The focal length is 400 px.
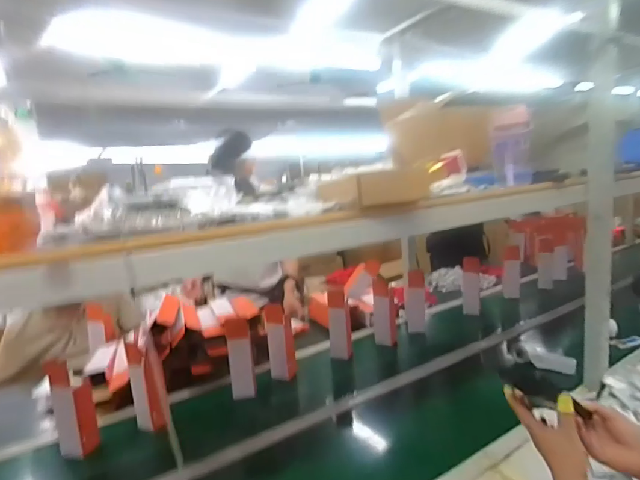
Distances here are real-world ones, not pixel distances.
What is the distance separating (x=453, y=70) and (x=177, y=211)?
1.206 m

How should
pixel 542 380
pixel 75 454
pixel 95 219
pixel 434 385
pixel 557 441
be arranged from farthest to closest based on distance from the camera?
pixel 434 385 → pixel 542 380 → pixel 75 454 → pixel 557 441 → pixel 95 219

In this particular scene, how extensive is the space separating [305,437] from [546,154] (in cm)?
119.6

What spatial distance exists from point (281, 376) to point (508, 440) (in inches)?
24.17

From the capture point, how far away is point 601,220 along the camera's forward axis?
0.979 m

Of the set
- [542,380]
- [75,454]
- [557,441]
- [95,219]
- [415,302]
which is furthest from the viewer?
[415,302]

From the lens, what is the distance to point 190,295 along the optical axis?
145.1cm

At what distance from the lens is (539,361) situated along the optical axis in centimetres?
117.4

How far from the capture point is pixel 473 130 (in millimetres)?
1094

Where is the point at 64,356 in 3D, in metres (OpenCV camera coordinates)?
(-0.943, 0.430, 1.470)

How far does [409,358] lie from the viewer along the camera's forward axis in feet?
4.969

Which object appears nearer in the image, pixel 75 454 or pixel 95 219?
pixel 95 219

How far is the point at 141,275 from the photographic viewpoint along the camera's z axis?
1.607 m

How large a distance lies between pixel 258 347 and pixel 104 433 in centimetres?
47.7

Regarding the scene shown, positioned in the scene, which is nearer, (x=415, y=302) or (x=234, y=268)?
(x=415, y=302)

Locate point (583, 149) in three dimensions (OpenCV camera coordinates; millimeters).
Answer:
(650, -223, 981)

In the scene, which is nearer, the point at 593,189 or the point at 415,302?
the point at 593,189

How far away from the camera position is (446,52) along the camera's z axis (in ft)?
4.635

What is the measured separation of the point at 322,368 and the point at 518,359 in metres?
0.608

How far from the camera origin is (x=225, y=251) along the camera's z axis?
67.15 inches

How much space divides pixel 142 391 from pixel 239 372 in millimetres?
242

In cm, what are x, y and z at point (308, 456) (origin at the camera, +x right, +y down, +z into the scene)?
(-3.9, 75.5, 138.5)

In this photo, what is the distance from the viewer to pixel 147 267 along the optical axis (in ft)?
5.322
